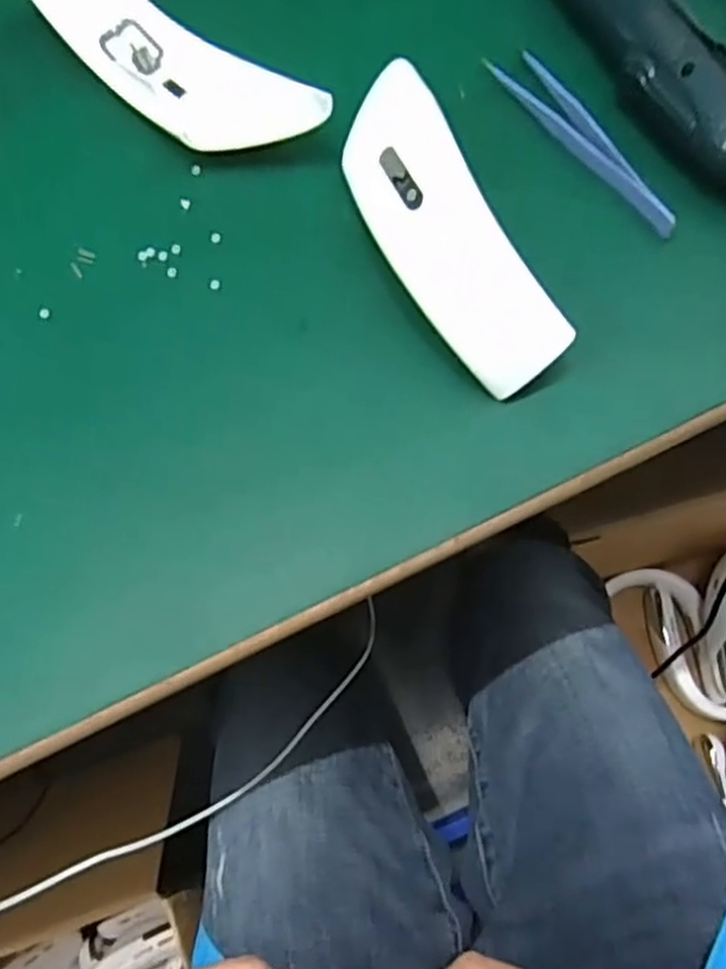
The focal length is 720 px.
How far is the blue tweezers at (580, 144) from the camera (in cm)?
33.2
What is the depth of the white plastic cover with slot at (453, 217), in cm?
30.6
